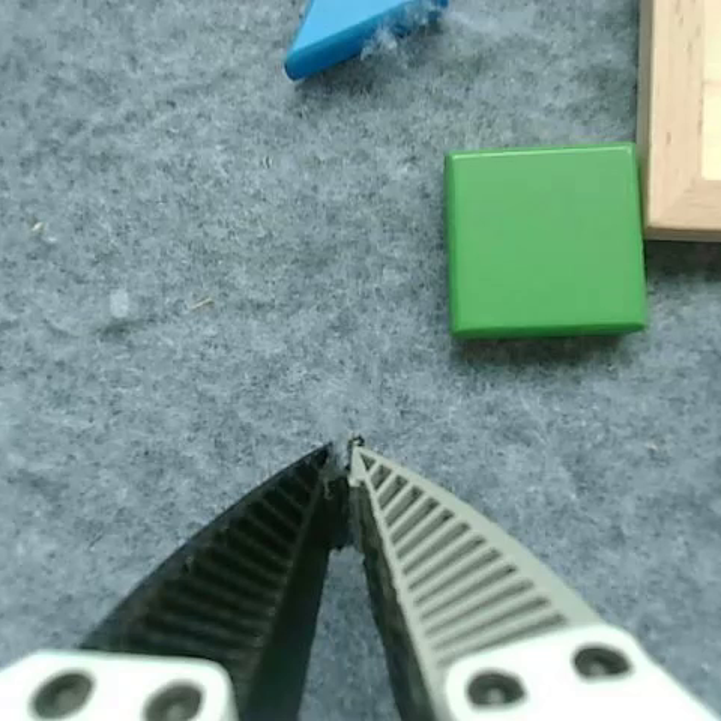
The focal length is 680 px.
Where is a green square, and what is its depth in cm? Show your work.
Position in the image: (547, 242)
Endpoints: (447, 247), (643, 237)
Size in the image = sqrt((643 - 447)^2 + (247 - 237)^2) = 196 px
Actual size: about 3.5 cm
Depth = focal length * actual size / size in the image = 680 * 3.5 / 196 = 12.1 cm
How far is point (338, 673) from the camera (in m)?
0.13
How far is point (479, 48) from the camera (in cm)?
13.7
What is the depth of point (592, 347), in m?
0.13
